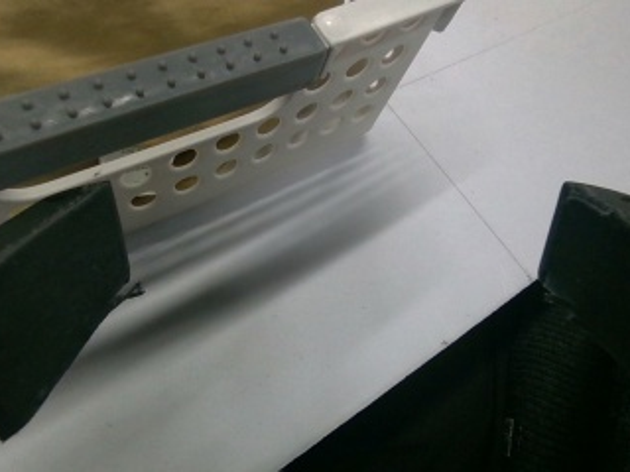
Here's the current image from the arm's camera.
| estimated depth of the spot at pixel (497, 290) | 17.4 cm. |
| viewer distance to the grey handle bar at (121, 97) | 7.8 cm. |
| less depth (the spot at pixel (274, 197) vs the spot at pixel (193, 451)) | The spot at pixel (193, 451). |
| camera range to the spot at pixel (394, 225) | 17.7 cm. |
